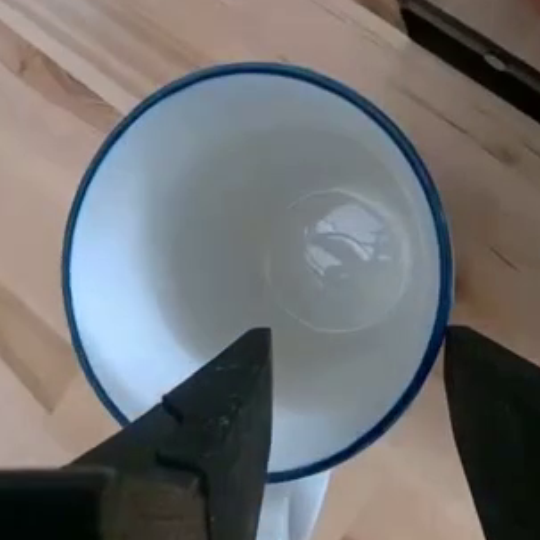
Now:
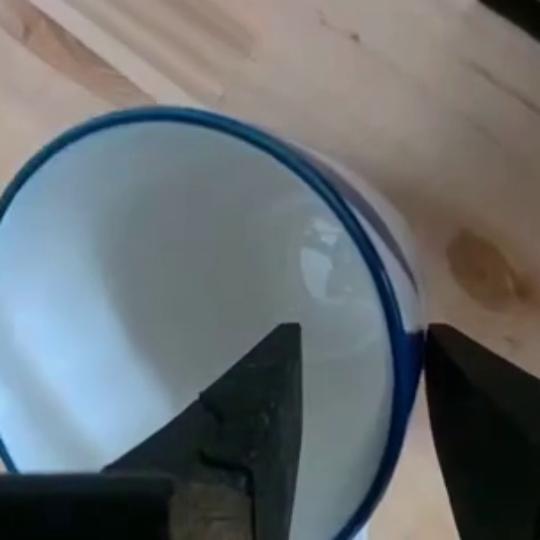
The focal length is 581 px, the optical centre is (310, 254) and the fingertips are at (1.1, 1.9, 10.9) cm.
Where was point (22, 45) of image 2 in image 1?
[18, 78]
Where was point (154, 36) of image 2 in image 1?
[137, 71]
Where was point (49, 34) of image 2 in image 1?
[42, 69]
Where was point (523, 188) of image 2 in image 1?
[454, 195]
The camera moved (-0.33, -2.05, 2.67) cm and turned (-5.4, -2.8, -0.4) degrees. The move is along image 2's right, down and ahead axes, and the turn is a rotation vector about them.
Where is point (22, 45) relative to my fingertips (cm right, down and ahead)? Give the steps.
Match in image 1: (18, 78)
Lens distortion: small
With the camera's turn undone = (18, 78) rotated by (5.4, 2.8, 0.4) degrees = (45, 19)
Shift in y = 19 − 45 = -26 px
Pixels from centre = 19 − 254 = -235 px
Depth = (focal length × move down − pixels from centre × move ahead) ÷ shift = (581 × (-2.05) − (-235) × 2.67) ÷ (-26) = (-1191.05 − (-627.45)) ÷ (-26) = -563.6 ÷ (-26) = 21.7 cm
Right of the camera ≈ -10.9 cm
Down from the camera ≈ -7.9 cm
Offset = (right, down, depth) − fingertips = (-10.9, -7.9, 21.7) − (1.1, 1.9, 10.9) = (-12.0, -9.8, 10.8) cm
Between the fingers? no
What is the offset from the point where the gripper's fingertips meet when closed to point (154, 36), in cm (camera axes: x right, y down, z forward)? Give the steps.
Match in image 1: (137, 71)
Lens distortion: small
With the camera's turn undone = (137, 71) rotated by (5.4, 2.8, 0.4) degrees = (164, 11)
Shift in y = 11 − 36 = -25 px
Pixels from centre = 11 − 254 = -243 px
Depth = (focal length × move down − pixels from centre × move ahead) ÷ shift = (581 × (-2.05) − (-243) × 2.67) ÷ (-25) = (-1191.05 − (-648.81)) ÷ (-25) = -542.24 ÷ (-25) = 21.7 cm
Right of the camera = (x − centre x) × depth ÷ focal length = (154 − 310) × 21.7 ÷ 581 = -5.8 cm
Down from the camera = (y − centre y) × depth ÷ focal length = (36 − 254) × 21.7 ÷ 581 = -8.1 cm
Offset = (right, down, depth) − fingertips = (-5.8, -8.1, 21.7) − (1.1, 1.9, 10.9) = (-6.9, -10.0, 10.8) cm
Between the fingers? no
